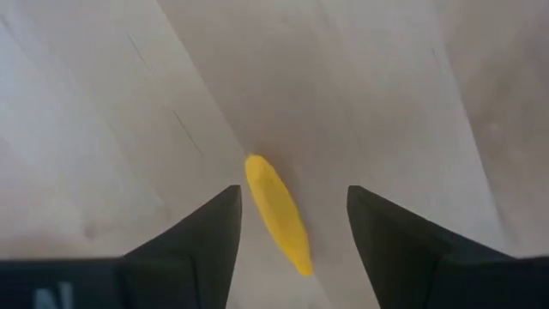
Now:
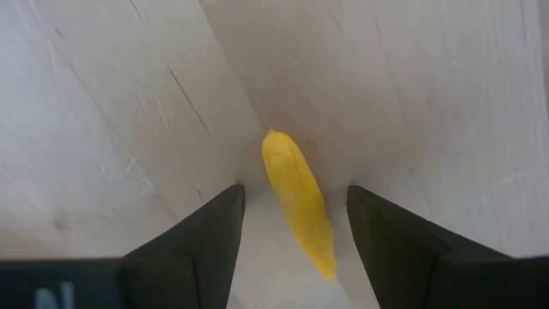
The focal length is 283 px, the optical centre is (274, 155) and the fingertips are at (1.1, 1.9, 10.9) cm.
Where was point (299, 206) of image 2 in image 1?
[276, 214]
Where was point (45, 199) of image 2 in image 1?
[74, 212]
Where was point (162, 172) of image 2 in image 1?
[169, 190]
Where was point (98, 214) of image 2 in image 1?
[117, 224]
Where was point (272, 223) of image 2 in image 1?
[255, 229]
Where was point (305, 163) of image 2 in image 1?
[279, 179]
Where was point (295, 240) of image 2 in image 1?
[275, 244]
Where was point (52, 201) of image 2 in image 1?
[80, 213]
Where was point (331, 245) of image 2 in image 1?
[307, 247]
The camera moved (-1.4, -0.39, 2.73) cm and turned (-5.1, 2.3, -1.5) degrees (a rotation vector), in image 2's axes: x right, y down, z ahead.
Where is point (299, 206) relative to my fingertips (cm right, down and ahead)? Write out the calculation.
Same point in image 1: (276, 214)
Lens distortion: small
Without the rotation = (276, 214) rotated by (5.1, -2.3, 1.5) degrees = (263, 188)
Shift in x = 263 − 299 = -36 px
Pixels from centre = 263 − 274 = -11 px
Depth = (focal length × move right − pixels from centre × move ahead) ÷ shift = (283 × (-1.4) − (-11) × 2.73) ÷ (-36) = (-396.2 − (-30.03)) ÷ (-36) = -366.17 ÷ (-36) = 10.2 cm
Right of the camera = (x − centre x) × depth ÷ focal length = (299 − 274) × 10.2 ÷ 283 = 0.9 cm
Down from the camera = (y − centre y) × depth ÷ focal length = (206 − 155) × 10.2 ÷ 283 = 1.8 cm
From the fingertips = (right, down, depth) − fingertips = (0.9, 1.8, 10.2) − (1.1, 1.9, 10.9) = (-0.2, -0.1, -0.7) cm
If I closed now, would that point be between the fingertips? yes
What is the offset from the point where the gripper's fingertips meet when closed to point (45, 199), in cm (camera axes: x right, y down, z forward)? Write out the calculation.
Same point in image 1: (74, 212)
Lens distortion: small
Without the rotation = (74, 212) rotated by (5.1, -2.3, 1.5) degrees = (58, 182)
Shift in y = 182 − 199 = -17 px
Pixels from centre = 182 − 155 = 27 px
Depth = (focal length × move down − pixels from centre × move ahead) ÷ shift = (283 × (-0.39) − 27 × 2.73) ÷ (-17) = (-110.37 − 73.71) ÷ (-17) = -184.08 ÷ (-17) = 10.8 cm
Right of the camera ≈ -8.9 cm
Down from the camera ≈ 1.7 cm
From the fingertips = (right, down, depth) − fingertips = (-8.9, 1.7, 10.8) − (1.1, 1.9, 10.9) = (-10.0, -0.2, -0.1) cm
If I closed now, would that point be between the fingertips? no
